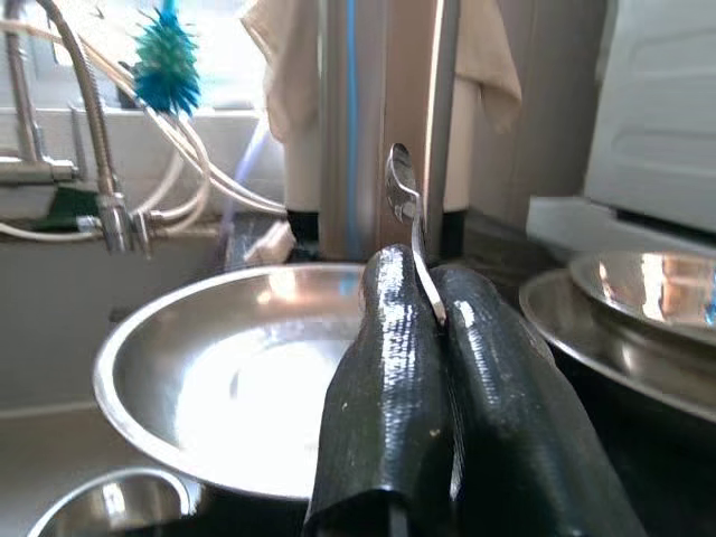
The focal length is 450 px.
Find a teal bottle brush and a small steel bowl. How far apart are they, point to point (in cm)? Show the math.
Teal bottle brush: at (165, 72), depth ≈ 38.9 cm
Small steel bowl: at (132, 498), depth ≈ 39.5 cm
Difference across the image ≈ 37.6 cm
Depth difference = 39.5 − 38.9 = 0.6 cm
Total distance = √(difference across the image² + depth difference²) = √(37.6² + 0.6²) = 37.6 cm
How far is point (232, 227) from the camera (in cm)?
50.6
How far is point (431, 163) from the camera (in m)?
0.364
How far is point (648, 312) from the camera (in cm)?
26.8
